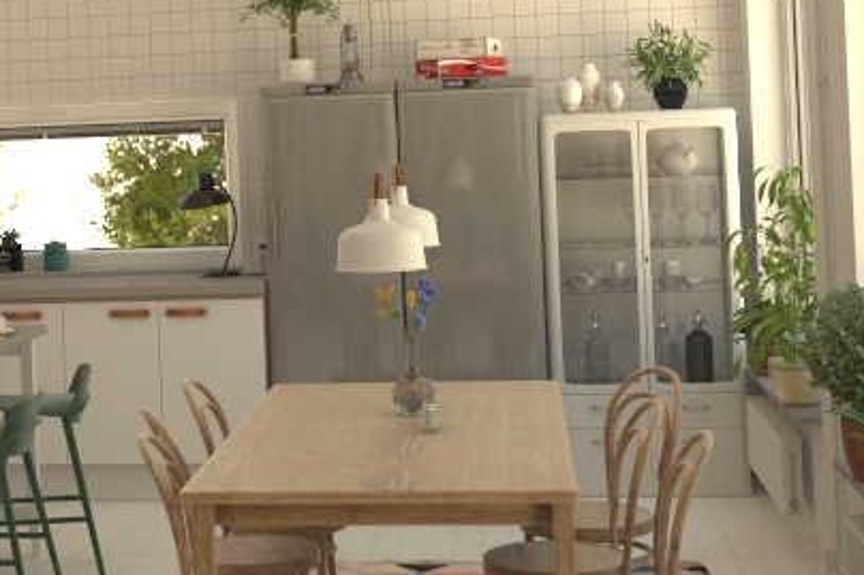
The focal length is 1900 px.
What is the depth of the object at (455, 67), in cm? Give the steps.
Opposite edges: (414, 69), (506, 66)
Real size ≈ 39.4 cm
Size in pixels = √((506 - 414)² + (69 - 66)²) = 92 px
Depth = focal length · real size / size in pixels = 1900 · 39.4 / 92 = 813.7 cm
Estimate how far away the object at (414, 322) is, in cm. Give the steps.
Opposite edges: (420, 275), (421, 414)
Real size ≈ 39.4 cm
Size in pixels = √((421 - 420)² + (414 - 275)²) = 139 px
Depth = focal length · real size / size in pixels = 1900 · 39.4 / 139 = 538.6 cm
